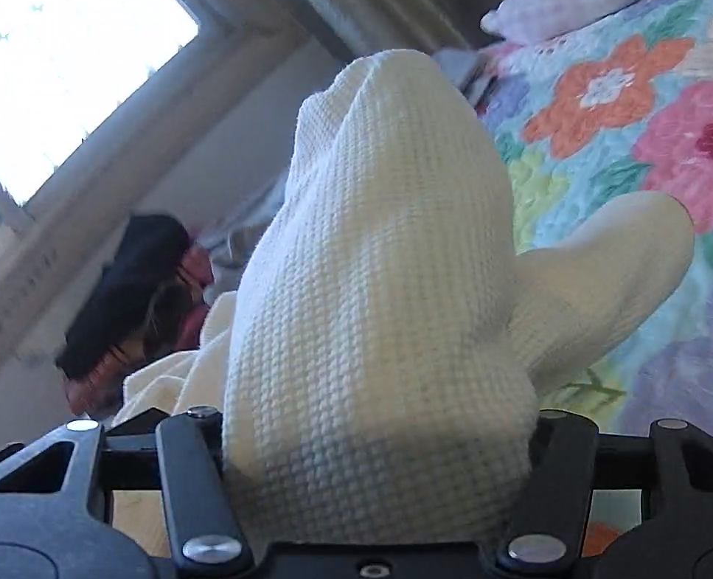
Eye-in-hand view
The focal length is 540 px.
Depth-wise, how much farther is the spot at [64, 134] than the spot at [138, 476] in centimetres? Number only. -> 112.3
How far back from the lens is the spot at [522, 39] in centimetres? Number only. -> 66.5
Measure the spot at [130, 112] to the spot at [194, 220], straight line. Use centimetres. Number only. -> 29.9
